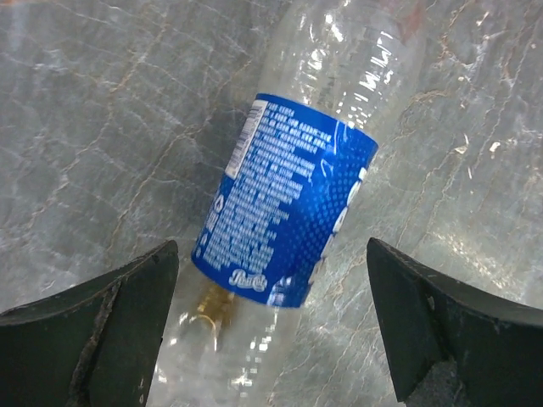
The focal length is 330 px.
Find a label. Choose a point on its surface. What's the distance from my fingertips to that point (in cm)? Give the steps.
Where the fingertips would meet: at (272, 248), depth ≈ 14.9 cm
Label: at (299, 164), depth ≈ 12.1 cm
Forward = object depth - fingertip depth = 12.1 - 14.9 = -2.8 cm
Right of the fingertips ≈ 1.0 cm
Down from the fingertips ≈ -3.4 cm
Distance = √(forward² + right² + down²) = √((-2.8)² + 1.0² + (-3.4)²) = 4.5 cm
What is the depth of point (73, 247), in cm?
16.6
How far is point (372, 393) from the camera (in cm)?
23.6
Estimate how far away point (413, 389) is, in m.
0.10
